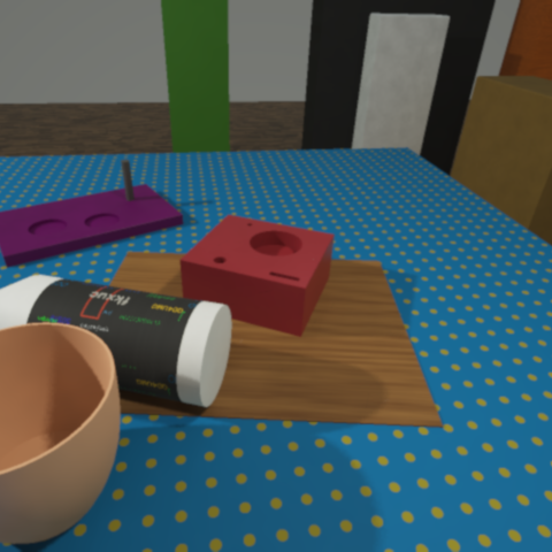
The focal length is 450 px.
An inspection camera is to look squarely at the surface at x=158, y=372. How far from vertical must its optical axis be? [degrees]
75 degrees
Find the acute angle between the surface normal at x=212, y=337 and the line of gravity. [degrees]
88 degrees
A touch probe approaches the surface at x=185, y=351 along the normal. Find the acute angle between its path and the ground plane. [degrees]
42 degrees
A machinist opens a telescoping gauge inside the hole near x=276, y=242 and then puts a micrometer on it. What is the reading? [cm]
4.8cm
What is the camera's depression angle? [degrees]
32 degrees
